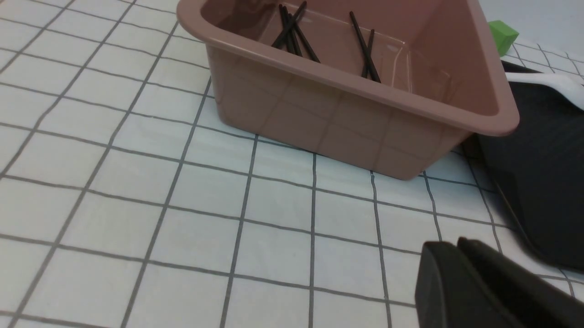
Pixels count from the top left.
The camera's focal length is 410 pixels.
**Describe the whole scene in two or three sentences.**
An open pinkish-brown bin holding a few thin black items sits on a white surface marked with a grid of dark lines. A black object with something white on it is at the right, with a bit of bright green behind it. Dark gripper fingers reach in from the bottom right.

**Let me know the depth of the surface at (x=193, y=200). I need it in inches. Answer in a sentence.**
It's roughly 10.5 in from the lens.

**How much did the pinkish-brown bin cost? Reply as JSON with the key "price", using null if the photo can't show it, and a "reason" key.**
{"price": null, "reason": "The photo does not show what the bin cost."}

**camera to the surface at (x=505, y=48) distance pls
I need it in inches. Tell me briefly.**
21.7 in or so.

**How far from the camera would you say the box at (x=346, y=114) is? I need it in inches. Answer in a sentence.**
I'd estimate 10.9 in.

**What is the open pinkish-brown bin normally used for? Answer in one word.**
Storage

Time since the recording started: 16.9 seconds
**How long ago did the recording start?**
The recording started 16.9 seconds ago.

